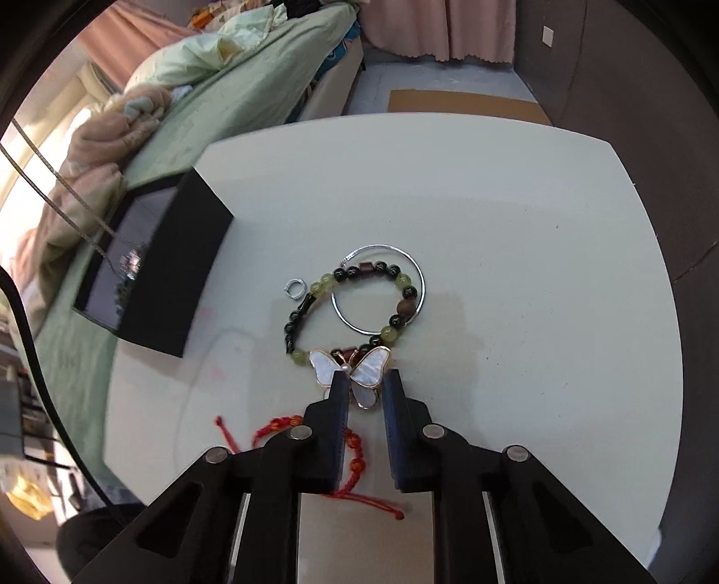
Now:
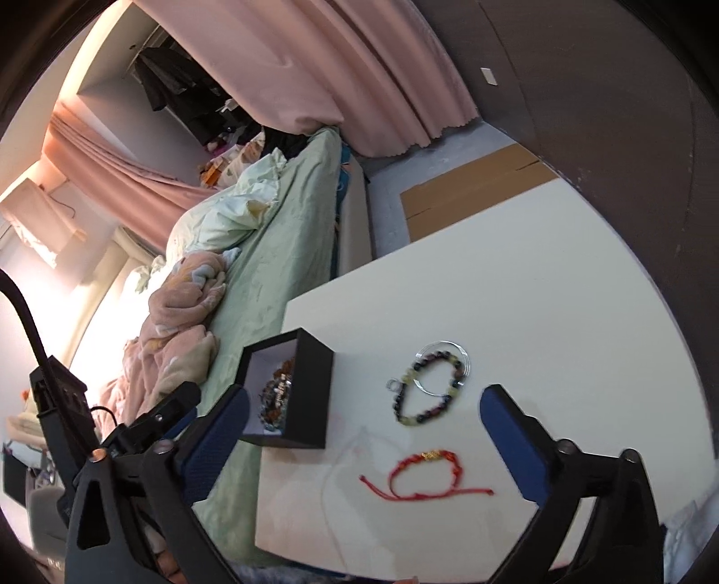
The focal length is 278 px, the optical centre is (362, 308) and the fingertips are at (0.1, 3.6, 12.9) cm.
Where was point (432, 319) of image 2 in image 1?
[388, 211]
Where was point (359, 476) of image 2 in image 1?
[216, 416]
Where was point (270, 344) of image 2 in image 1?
[155, 188]
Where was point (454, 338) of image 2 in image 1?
[415, 251]
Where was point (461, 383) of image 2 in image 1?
[405, 323]
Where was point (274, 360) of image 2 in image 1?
[155, 212]
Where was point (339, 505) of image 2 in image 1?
[189, 448]
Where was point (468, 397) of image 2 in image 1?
[409, 349]
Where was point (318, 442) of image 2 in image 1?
[175, 347]
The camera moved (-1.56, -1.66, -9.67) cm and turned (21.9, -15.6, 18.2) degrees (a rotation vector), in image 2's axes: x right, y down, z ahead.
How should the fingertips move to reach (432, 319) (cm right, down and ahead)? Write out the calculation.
Match in image 1: (388, 211)
Lens distortion: too large to triangulate
Depth ≈ 26.4 cm
Right of the camera = (x - centre x) * depth / focal length = (432 - 362) * 26.4 / 278 = 6.6 cm
Down from the camera = (y - centre y) * depth / focal length = (319 - 308) * 26.4 / 278 = 1.0 cm
Offset = (right, down, depth) - fingertips = (6.6, 1.0, 26.4) - (0.1, 3.6, 12.9) = (6.5, -2.6, 13.5) cm
Between the fingers? no
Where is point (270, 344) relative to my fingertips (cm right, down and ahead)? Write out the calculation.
Match in image 1: (155, 188)
Lens distortion: too large to triangulate
Depth ≈ 30.7 cm
Right of the camera ≈ -10.7 cm
Down from the camera ≈ 4.1 cm
Offset = (right, down, depth) - fingertips = (-10.7, 4.1, 30.7) - (0.1, 3.6, 12.9) = (-10.8, 0.5, 17.8) cm
Between the fingers? no
